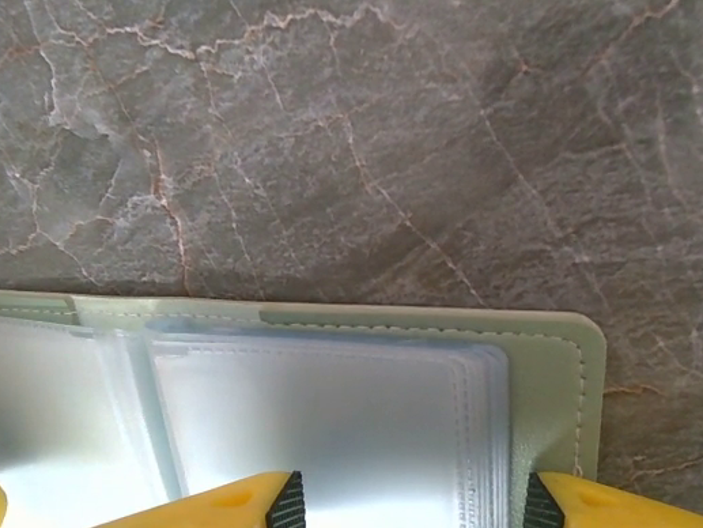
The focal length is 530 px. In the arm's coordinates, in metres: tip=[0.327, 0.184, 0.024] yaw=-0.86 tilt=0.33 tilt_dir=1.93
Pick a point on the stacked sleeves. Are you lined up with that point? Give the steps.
Stacked sleeves: pixel (327, 423)
Where the gripper would land: (420, 481)
Offset right in the picture ≈ -0.018 m
Offset up in the picture ≈ 0.009 m
Picture right, in the arm's axes = (cos(yaw), sin(yaw)) = (cos(-0.86), sin(-0.86)) = (0.652, -0.758)
Picture up, in the arm's axes = (-sin(yaw), cos(yaw)) = (0.758, 0.652)
Move = offset right * picture right + offset up * picture up = -0.018 * (0.652, -0.758) + 0.009 * (0.758, 0.652) = (-0.005, 0.020) m
Goal = tip + move = (0.327, 0.184) + (-0.005, 0.020) = (0.322, 0.204) m
Distance to move = sqrt((-0.005)^2 + 0.020^2) = 0.021 m
Lined up (within 0.02 m)? 0.021 >= 0.02, so no
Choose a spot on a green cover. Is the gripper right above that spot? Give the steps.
Green cover: pixel (556, 383)
Where the gripper would land: (420, 481)
Offset right in the picture ≈ 0.022 m
Offset up in the picture ≈ 0.022 m
Picture right, in the arm's axes = (cos(yaw), sin(yaw)) = (cos(-0.86), sin(-0.86)) = (0.652, -0.758)
Picture up, in the arm's axes = (-sin(yaw), cos(yaw)) = (0.758, 0.652)
Move = offset right * picture right + offset up * picture up = 0.022 * (0.652, -0.758) + 0.022 * (0.758, 0.652) = (0.031, -0.002) m
Goal = tip + move = (0.327, 0.184) + (0.031, -0.002) = (0.358, 0.182) m
Distance to move = sqrt(0.031^2 + (-0.002)^2) = 0.031 m
Lined up (within 0.02 m)? 0.031 >= 0.02, so no
